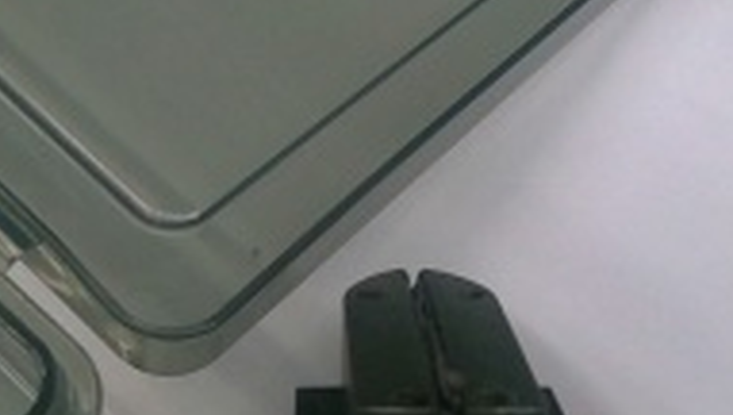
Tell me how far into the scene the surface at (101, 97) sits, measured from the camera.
I'd estimate 12.6 centimeters.

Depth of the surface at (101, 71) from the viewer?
It's roughly 12.8 centimeters from the lens.

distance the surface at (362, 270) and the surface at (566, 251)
Best guess: 3.1 centimeters.

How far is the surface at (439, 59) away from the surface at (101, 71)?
They're about 5.3 centimeters apart.

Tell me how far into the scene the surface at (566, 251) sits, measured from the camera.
Estimated at 12.6 centimeters.

